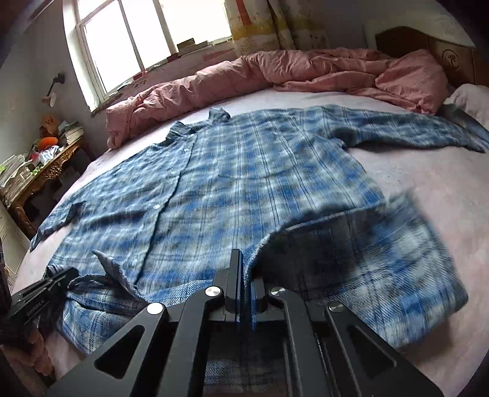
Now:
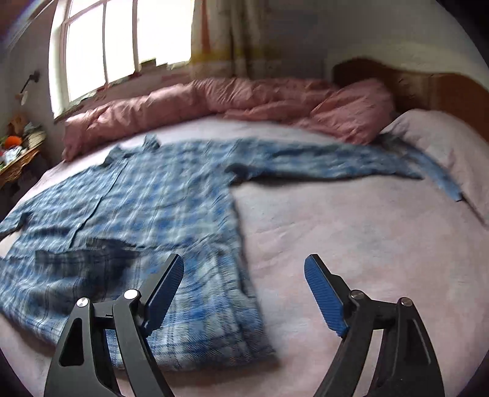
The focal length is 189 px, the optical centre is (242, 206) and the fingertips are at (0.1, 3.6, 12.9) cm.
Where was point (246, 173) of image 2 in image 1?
[352, 138]
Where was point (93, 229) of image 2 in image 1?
[185, 207]
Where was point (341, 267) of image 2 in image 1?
[460, 227]
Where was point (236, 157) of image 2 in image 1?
[334, 122]
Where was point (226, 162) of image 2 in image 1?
[328, 126]
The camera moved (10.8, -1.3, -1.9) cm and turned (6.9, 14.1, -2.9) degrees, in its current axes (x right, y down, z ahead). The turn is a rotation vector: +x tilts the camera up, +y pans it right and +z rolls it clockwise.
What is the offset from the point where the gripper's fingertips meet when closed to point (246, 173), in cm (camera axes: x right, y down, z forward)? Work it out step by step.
Same point in image 1: (352, 138)
Lens distortion: too large to triangulate
Depth by eye ~ 31.5 cm
Right of the camera = (x - centre x) * depth / focal length = (246 - 242) * 31.5 / 189 = 0.7 cm
Down from the camera = (y - centre y) * depth / focal length = (173 - 206) * 31.5 / 189 = -5.5 cm
Offset = (right, down, depth) - fingertips = (0.7, -5.5, 31.5) - (0.1, 3.6, 12.9) = (0.6, -9.1, 18.6) cm
Between the fingers? no
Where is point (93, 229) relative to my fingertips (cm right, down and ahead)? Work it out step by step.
Same point in image 1: (185, 207)
Lens distortion: too large to triangulate
Depth by eye ~ 23.8 cm
Right of the camera ~ -24.6 cm
Down from the camera ~ 3.8 cm
Offset = (right, down, depth) - fingertips = (-24.6, 3.8, 23.8) - (0.1, 3.6, 12.9) = (-24.7, 0.2, 10.9) cm
Between the fingers? no
